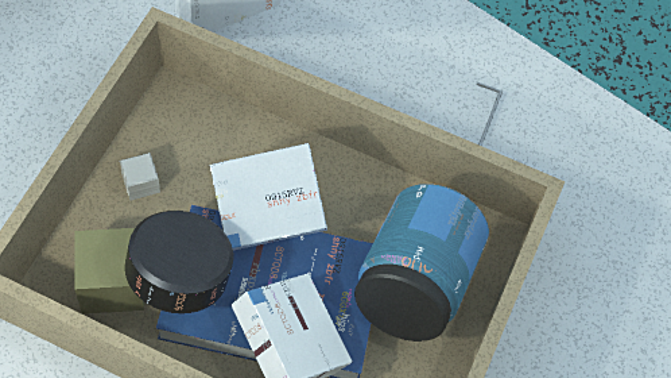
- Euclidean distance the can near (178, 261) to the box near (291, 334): 10.7cm
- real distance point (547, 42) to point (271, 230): 116.6cm
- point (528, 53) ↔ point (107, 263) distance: 47.2cm
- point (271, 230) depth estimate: 95.6cm
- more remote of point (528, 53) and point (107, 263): point (528, 53)
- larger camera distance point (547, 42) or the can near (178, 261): point (547, 42)
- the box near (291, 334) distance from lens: 91.0cm
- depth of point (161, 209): 102.4cm
